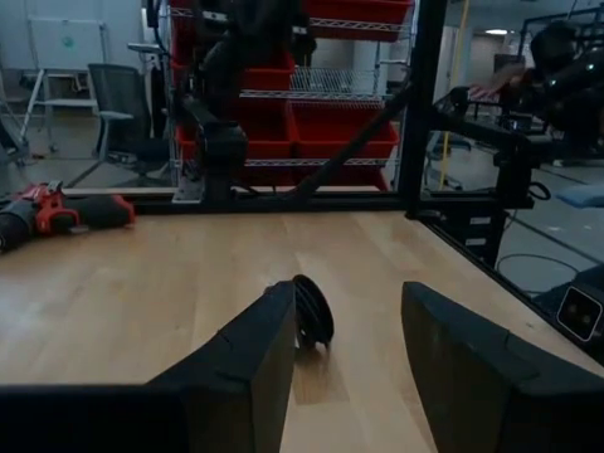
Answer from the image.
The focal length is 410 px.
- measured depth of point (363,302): 46.3 centimetres
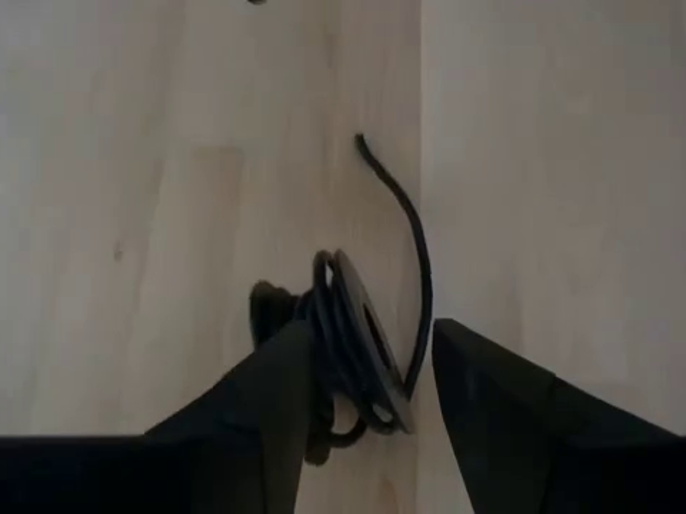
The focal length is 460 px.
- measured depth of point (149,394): 19.9 centimetres
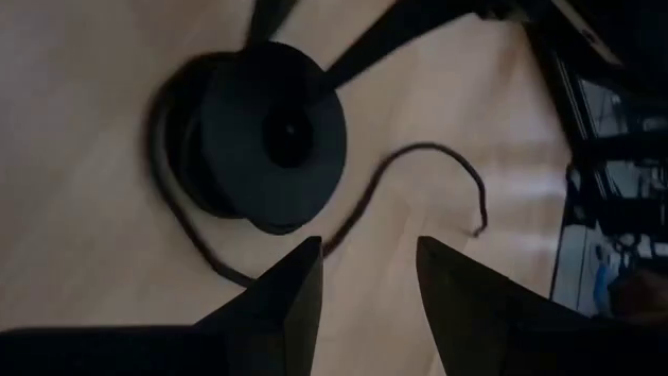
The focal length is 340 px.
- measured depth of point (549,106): 45.1 centimetres
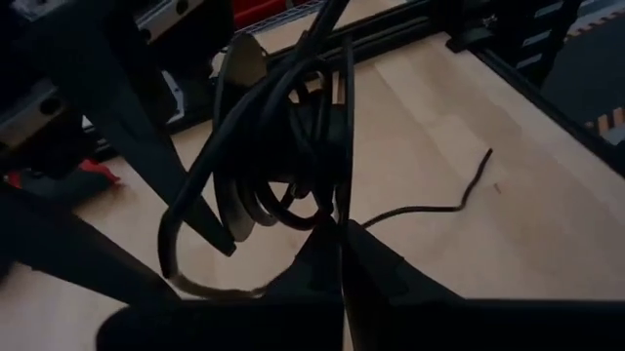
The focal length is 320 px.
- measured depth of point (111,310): 31.2 centimetres
